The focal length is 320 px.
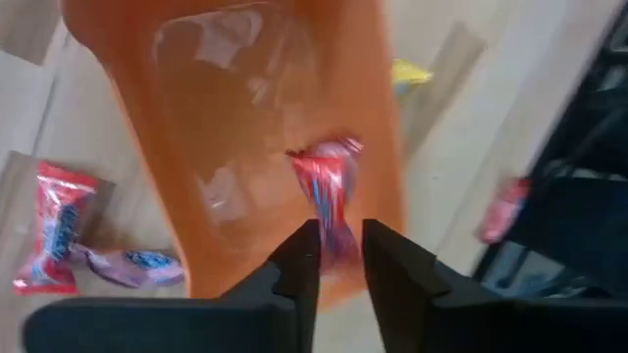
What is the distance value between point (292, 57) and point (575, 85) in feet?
0.797

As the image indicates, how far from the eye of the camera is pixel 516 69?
234 mm

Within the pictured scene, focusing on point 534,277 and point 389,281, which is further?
point 534,277

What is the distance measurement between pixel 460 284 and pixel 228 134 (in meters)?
0.142

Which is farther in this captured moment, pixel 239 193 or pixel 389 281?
pixel 239 193

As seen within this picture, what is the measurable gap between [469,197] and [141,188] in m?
0.233

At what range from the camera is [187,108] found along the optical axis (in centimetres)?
16.2

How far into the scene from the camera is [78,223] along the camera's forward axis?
15.9cm

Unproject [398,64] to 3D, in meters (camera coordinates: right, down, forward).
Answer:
(0.052, -0.073, 0.199)

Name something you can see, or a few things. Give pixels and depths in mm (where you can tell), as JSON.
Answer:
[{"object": "red candy", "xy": [329, 191]}, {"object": "orange tray", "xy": [246, 128], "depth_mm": 176}]

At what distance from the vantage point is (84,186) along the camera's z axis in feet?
0.512

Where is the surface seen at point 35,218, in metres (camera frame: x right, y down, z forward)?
(-0.138, 0.019, 0.155)

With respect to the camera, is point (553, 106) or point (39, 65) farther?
point (553, 106)

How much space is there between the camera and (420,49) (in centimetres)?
20.2

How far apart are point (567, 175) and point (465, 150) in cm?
11.9

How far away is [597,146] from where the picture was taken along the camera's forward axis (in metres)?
0.275

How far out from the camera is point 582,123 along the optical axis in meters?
0.270

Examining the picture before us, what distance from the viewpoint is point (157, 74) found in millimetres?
152
